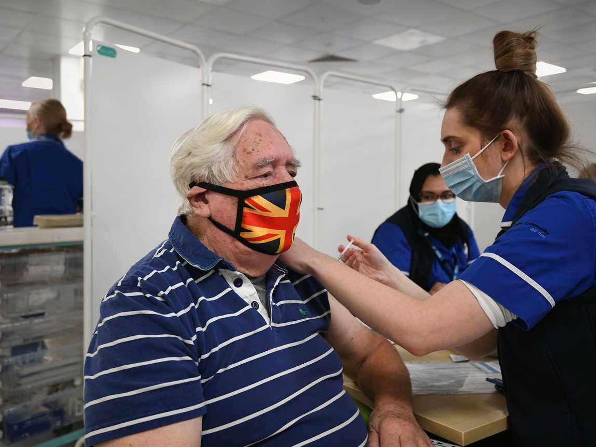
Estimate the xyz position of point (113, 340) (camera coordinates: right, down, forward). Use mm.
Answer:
(-355, 226, 1005)

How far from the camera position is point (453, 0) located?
536 cm

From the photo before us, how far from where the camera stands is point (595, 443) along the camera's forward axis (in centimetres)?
113

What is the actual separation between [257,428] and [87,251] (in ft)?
5.26

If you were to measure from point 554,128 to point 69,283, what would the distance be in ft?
8.50

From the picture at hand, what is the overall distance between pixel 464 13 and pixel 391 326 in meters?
5.46

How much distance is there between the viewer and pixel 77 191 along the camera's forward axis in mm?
3752

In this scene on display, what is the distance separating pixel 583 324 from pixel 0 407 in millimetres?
2615

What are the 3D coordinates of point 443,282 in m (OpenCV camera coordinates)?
(0.81, 0.33, 2.90)

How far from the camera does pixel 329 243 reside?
148 inches

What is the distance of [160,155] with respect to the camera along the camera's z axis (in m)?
2.76

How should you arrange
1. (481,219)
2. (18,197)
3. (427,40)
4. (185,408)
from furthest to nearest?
1. (427,40)
2. (481,219)
3. (18,197)
4. (185,408)

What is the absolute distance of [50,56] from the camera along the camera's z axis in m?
7.24

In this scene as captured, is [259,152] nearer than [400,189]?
Yes

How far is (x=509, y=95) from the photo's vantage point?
1.34 metres

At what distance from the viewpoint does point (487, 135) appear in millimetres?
1385

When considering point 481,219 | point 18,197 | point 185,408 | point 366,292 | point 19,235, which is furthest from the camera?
point 481,219

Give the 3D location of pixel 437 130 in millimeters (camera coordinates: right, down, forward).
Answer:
(1205, -803, 4484)

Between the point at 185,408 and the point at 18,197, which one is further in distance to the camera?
the point at 18,197

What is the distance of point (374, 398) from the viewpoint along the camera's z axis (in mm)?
1470

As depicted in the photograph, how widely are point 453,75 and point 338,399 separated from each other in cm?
852

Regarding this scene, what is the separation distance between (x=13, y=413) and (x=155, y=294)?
213 cm

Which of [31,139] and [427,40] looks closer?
[31,139]
